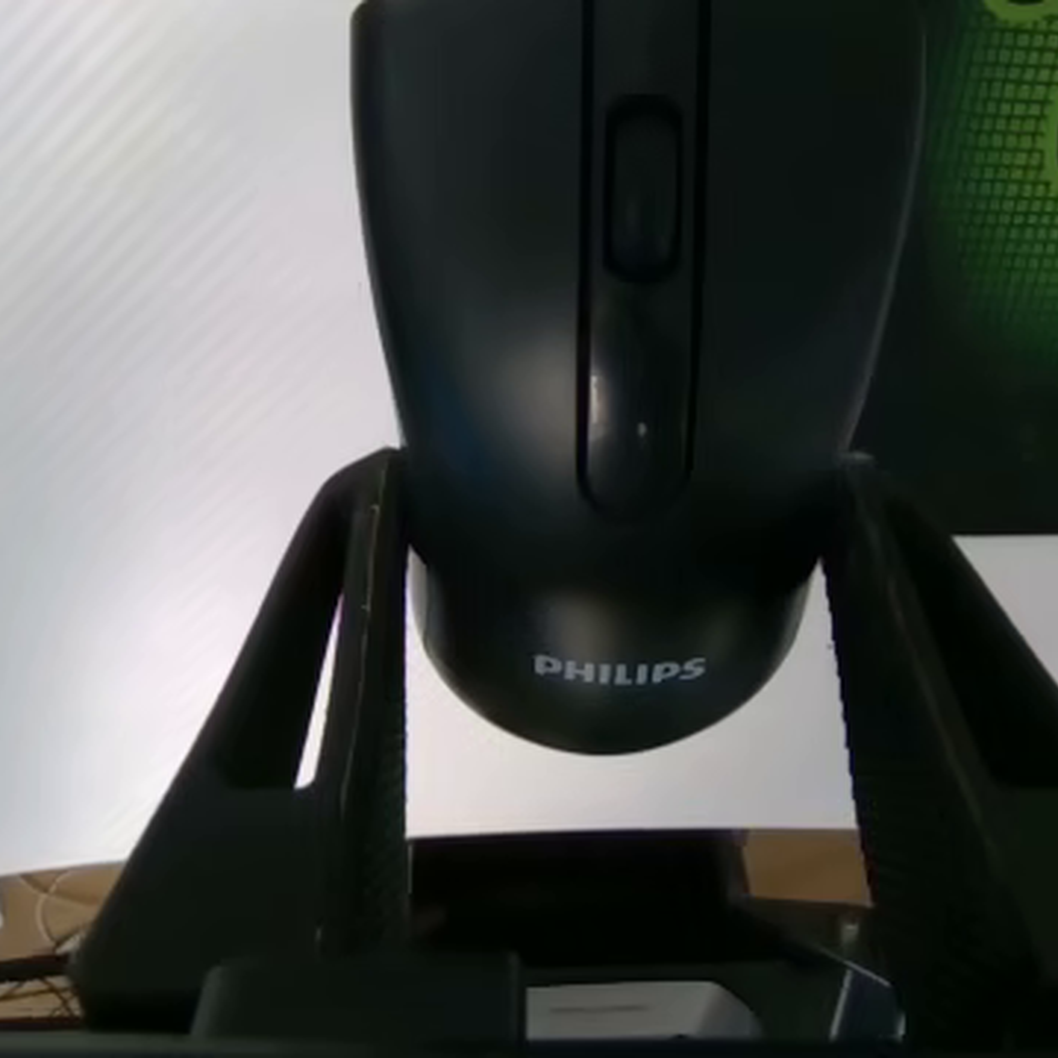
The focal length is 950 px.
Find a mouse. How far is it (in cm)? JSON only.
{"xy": [639, 157], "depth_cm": 8.8}
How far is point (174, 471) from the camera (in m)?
0.25
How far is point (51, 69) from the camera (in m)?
0.20
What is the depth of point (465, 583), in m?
0.11
